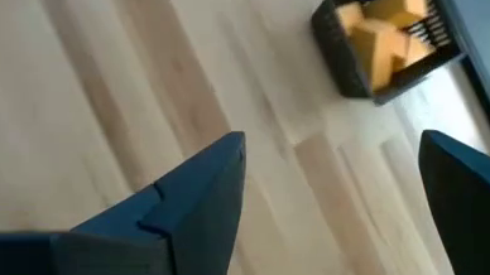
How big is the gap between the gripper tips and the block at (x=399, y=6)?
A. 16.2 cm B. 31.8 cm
B. 31.8 cm

